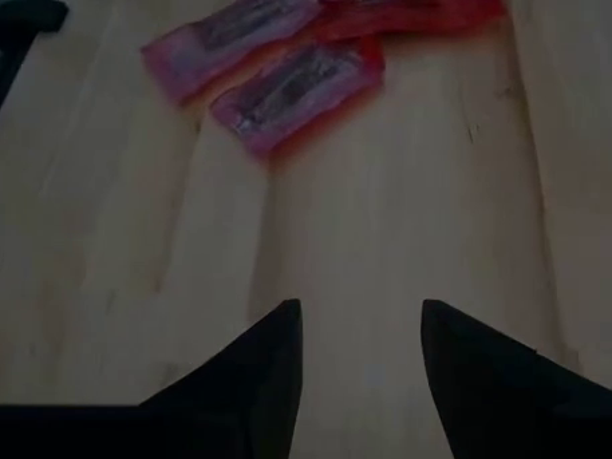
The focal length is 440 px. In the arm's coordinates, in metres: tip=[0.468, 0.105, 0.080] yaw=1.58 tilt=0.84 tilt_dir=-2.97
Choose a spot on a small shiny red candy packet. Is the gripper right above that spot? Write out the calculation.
Small shiny red candy packet: pixel (197, 52)
Where the gripper would land: (385, 377)
Error right in the image ≈ -0.106 m
Error up in the image ≈ 0.202 m
Image right, in the arm's axes = (cos(yaw), sin(yaw)) = (cos(1.58), sin(1.58)) = (-0.009, 1.000)
Image up, in the arm's axes = (-sin(yaw), cos(yaw)) = (-1.000, -0.009)
Move = error right × image right + error up × image up = -0.106 × (-0.009, 1.000) + 0.202 × (-1.000, -0.009) = (-0.201, -0.108) m
Target = tip + move = (0.468, 0.105) + (-0.201, -0.108) = (0.267, -0.003) m
Distance to move = √((-0.201)² + (-0.108)²) = 0.228 m
Lined up (within 0.02 m)? 0.228 ≥ 0.02, so no
